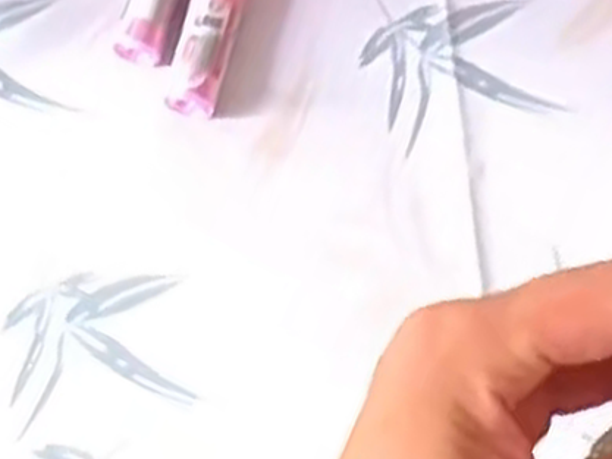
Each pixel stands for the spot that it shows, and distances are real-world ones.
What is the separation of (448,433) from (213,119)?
0.47 meters

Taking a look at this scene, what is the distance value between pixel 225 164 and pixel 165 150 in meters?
0.04

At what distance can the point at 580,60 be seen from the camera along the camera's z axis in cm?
75.7

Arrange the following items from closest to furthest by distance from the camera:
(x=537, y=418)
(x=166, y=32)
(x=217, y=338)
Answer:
(x=537, y=418), (x=217, y=338), (x=166, y=32)

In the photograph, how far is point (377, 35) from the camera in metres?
0.74

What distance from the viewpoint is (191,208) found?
2.235 ft

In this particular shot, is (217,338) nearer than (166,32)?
Yes

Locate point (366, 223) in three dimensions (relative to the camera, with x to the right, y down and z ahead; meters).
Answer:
(0.035, -0.003, 0.684)

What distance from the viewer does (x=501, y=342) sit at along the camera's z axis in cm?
25.7

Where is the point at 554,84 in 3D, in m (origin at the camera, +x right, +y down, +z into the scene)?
(0.158, -0.092, 0.746)

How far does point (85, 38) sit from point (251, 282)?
18.9 cm

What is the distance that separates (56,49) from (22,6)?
1.58 inches

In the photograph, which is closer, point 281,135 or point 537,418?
point 537,418

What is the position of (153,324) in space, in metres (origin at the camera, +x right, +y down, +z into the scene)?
(-0.086, 0.054, 0.647)

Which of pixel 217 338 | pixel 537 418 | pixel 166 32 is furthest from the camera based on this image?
pixel 166 32

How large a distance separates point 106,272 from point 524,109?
0.28m

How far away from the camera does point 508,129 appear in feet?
2.38

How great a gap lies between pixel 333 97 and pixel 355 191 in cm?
6.6

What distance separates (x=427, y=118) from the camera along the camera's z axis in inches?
28.28

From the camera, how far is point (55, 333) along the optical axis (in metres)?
0.64

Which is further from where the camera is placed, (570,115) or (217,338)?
(570,115)

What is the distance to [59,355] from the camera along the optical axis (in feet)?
2.07

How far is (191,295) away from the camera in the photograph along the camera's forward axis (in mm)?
658
